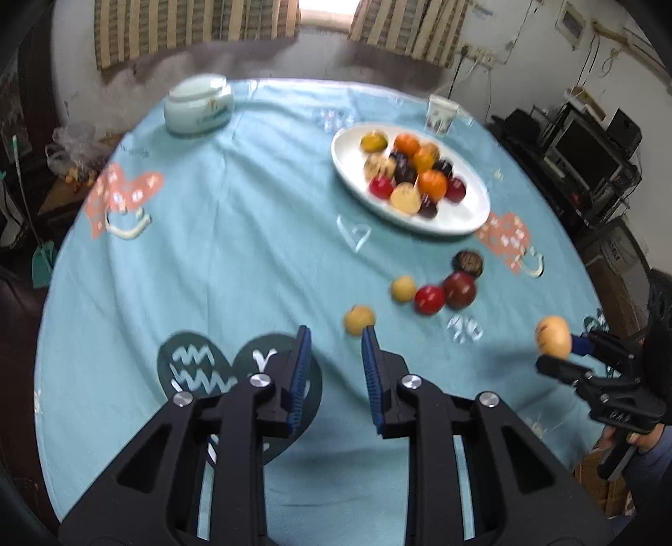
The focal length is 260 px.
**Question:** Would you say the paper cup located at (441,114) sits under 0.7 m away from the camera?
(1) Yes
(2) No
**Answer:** (1) Yes

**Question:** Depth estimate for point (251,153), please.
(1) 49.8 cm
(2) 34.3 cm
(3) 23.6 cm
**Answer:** (2) 34.3 cm

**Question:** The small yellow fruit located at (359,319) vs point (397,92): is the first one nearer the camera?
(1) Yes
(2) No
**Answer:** (1) Yes

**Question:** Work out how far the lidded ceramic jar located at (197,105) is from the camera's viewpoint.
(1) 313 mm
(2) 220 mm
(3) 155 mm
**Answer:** (1) 313 mm

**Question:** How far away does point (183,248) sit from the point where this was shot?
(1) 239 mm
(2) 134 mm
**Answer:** (1) 239 mm

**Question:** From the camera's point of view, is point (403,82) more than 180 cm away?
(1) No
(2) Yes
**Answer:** (1) No

